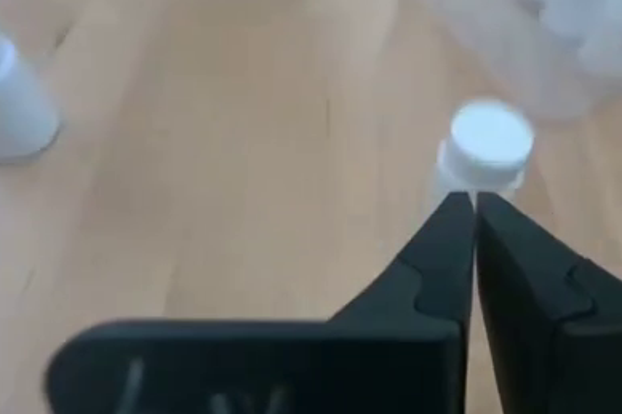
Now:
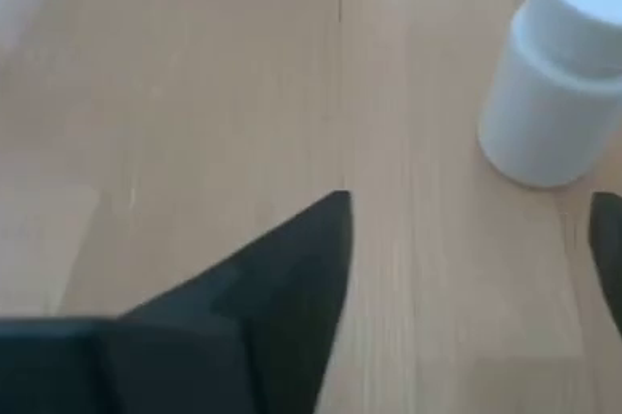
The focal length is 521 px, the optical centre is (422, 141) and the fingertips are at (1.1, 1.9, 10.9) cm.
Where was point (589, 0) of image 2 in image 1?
[478, 149]
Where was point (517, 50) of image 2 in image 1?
[440, 170]
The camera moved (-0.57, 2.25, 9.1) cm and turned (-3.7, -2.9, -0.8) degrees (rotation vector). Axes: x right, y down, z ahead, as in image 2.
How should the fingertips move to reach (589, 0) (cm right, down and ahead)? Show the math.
In image 1: (478, 149)
Lens distortion: small
Without the rotation = (478, 149) rotated by (3.7, 2.9, 0.8) degrees = (505, 116)
Disparity in y = 116 - 0 = 116 px
Pixels from centre = 116 - 141 = -25 px
Depth = (focal length × move down - pixels from centre × move ahead) / disparity = (521 × 2.25 - (-25) × 9.1) / 116 = (1172.25 - (-227.5)) / 116 = 1399.75 / 116 = 12.1 cm
Right of the camera = (x - centre x) × depth / focal length = (589 - 422) × 12.1 / 521 = 3.9 cm
Down from the camera = (y - centre y) × depth / focal length = (0 - 141) × 12.1 / 521 = -3.3 cm
From the fingertips = (right, down, depth) - fingertips = (3.9, -3.3, 12.1) - (1.1, 1.9, 10.9) = (2.8, -5.2, 1.2) cm
Between the fingers? no
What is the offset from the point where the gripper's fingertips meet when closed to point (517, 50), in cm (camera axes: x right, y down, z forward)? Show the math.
In image 1: (440, 170)
Lens distortion: small
Without the rotation = (440, 170) rotated by (3.7, 2.9, 0.8) degrees = (466, 137)
Disparity in y = 137 - 50 = 87 px
Pixels from centre = 137 - 141 = -4 px
Depth = (focal length × move down - pixels from centre × move ahead) / disparity = (521 × 2.25 - (-4) × 9.1) / 87 = (1172.25 - (-36.4)) / 87 = 1208.65 / 87 = 13.9 cm
Right of the camera = (x - centre x) × depth / focal length = (517 - 422) × 13.9 / 521 = 2.5 cm
Down from the camera = (y - centre y) × depth / focal length = (50 - 141) × 13.9 / 521 = -2.4 cm
From the fingertips = (right, down, depth) - fingertips = (2.5, -2.4, 13.9) - (1.1, 1.9, 10.9) = (1.4, -4.3, 3.0) cm
Between the fingers? no
